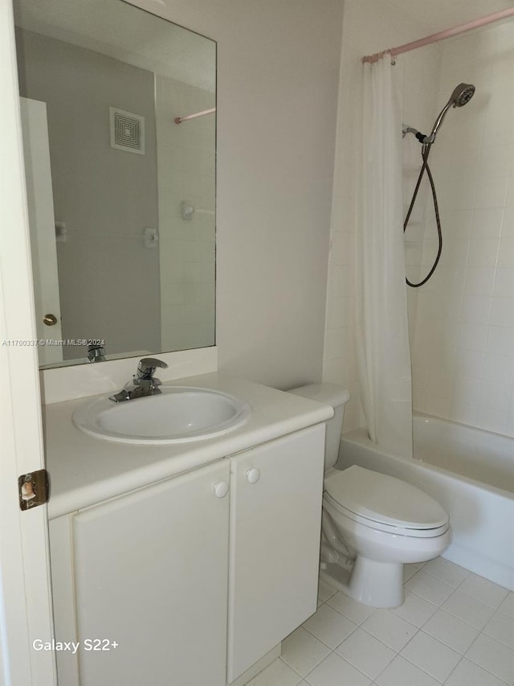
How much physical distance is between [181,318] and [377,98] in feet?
3.96

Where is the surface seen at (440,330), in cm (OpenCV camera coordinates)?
(103, -7, 250)

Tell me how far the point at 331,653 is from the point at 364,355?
1133 mm

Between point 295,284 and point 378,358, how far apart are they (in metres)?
0.50

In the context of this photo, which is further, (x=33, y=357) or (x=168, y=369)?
(x=168, y=369)

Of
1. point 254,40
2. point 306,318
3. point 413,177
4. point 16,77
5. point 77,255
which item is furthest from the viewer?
point 413,177

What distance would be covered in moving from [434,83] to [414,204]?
2.12ft

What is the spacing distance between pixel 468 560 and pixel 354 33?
2.25 metres

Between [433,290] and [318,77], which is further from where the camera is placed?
[433,290]

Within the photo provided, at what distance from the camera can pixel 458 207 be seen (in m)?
2.36

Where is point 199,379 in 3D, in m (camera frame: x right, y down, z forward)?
(-0.20, 0.12, 1.52)

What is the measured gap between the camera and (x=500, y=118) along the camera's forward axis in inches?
85.7

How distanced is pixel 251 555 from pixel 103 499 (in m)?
0.50

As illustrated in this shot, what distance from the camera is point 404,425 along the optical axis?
206cm

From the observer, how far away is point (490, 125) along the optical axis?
2.21 meters

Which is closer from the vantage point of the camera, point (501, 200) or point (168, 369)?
point (168, 369)

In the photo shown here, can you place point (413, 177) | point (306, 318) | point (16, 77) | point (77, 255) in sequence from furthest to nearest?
1. point (413, 177)
2. point (306, 318)
3. point (77, 255)
4. point (16, 77)

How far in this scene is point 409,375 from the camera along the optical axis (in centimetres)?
201

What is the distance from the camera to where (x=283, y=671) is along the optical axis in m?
1.39

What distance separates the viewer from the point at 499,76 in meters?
2.15

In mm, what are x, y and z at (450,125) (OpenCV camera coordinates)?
(1024, -1150, 2365)

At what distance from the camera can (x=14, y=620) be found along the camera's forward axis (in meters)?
0.66

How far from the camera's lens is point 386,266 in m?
1.88
